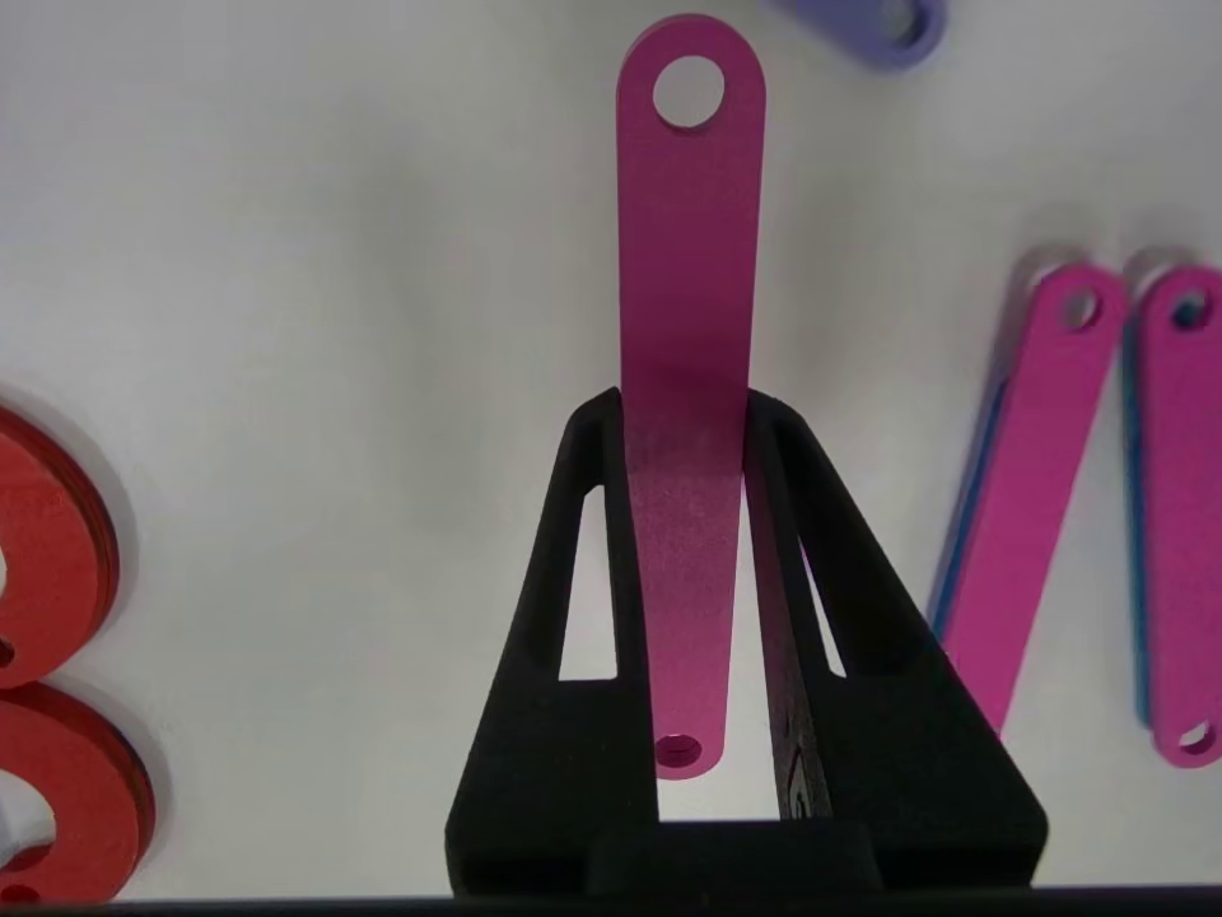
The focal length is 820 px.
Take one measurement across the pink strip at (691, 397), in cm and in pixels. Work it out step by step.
Actual size ≈ 1.8 cm
Edges: (623, 397), (745, 397)
Size in pixels = 745 − 623 = 122 px
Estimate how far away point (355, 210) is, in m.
0.167
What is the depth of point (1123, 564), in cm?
20.2
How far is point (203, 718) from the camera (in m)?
0.201
